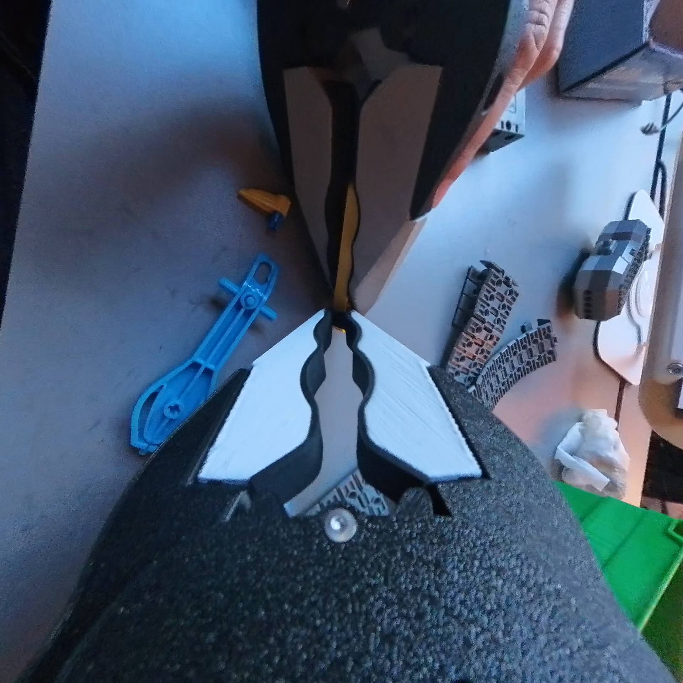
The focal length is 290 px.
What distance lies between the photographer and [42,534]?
0.349ft

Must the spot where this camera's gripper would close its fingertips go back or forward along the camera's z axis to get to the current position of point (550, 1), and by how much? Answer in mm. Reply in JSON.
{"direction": "back", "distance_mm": 65}

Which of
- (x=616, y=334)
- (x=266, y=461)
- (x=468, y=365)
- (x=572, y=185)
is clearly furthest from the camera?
(x=616, y=334)

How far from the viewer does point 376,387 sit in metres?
0.088

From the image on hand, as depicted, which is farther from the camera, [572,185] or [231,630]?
[572,185]

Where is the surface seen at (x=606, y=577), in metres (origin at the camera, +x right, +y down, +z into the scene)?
(0.168, 0.149, 0.181)

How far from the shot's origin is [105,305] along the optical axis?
0.111m

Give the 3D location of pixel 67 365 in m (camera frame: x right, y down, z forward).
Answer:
(-0.102, 0.009, 0.107)

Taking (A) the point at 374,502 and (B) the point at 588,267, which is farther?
(B) the point at 588,267

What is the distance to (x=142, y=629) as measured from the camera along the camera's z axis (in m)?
0.040

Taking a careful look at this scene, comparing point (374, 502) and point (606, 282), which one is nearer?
point (374, 502)

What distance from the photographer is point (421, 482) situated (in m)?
0.063

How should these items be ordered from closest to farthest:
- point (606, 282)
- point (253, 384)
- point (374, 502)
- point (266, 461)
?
1. point (266, 461)
2. point (253, 384)
3. point (374, 502)
4. point (606, 282)

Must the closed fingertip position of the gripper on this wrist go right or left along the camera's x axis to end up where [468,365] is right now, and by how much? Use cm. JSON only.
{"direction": "right", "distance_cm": 9.5}

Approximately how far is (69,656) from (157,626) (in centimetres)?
1.3

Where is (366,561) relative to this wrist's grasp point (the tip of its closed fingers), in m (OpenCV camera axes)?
(0.004, 0.050, -0.106)

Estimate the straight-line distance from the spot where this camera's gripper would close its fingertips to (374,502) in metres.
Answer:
0.118

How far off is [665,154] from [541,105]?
33.5 cm

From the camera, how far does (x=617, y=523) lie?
0.730 feet

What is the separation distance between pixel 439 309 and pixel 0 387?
219mm

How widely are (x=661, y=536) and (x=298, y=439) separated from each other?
0.299m

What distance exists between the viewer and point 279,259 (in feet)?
0.474

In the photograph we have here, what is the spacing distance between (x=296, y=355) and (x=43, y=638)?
145 mm

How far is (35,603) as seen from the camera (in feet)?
0.350

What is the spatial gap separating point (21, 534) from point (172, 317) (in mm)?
93

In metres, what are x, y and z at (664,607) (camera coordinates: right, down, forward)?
(0.264, 0.217, 0.235)

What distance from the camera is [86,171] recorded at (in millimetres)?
105
